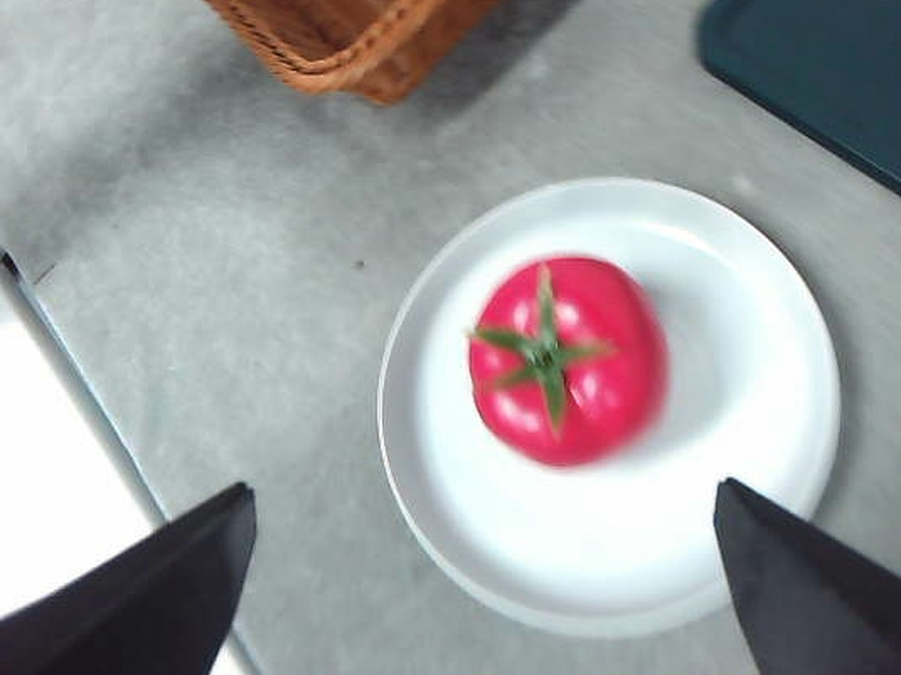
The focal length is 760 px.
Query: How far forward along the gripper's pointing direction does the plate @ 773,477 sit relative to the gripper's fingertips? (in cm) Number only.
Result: 14.1
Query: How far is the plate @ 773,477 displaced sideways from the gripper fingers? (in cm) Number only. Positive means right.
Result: 10.8
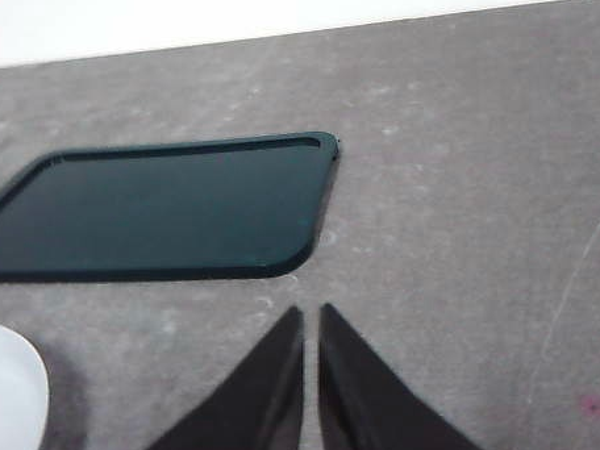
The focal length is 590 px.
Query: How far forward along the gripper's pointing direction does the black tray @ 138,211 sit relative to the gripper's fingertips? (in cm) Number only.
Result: 28.1
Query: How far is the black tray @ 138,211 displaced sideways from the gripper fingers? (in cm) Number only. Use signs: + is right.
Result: -12.0
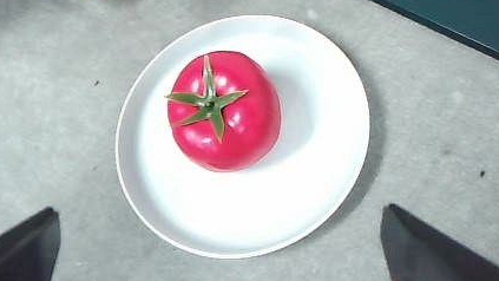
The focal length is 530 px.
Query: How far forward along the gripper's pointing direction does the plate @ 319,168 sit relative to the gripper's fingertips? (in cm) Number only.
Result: 21.7
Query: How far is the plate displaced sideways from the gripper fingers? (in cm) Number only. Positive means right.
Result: 6.7
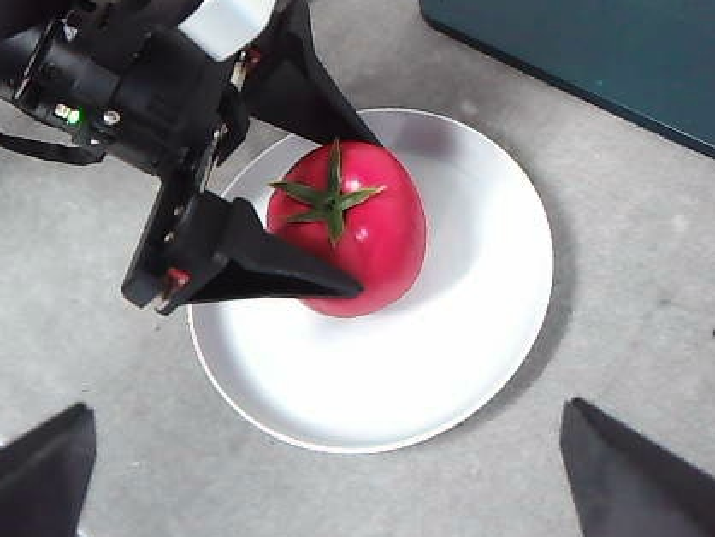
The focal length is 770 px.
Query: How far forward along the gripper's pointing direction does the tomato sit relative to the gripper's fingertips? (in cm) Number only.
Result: 20.2
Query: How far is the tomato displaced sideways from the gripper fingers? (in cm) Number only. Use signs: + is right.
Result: 1.3
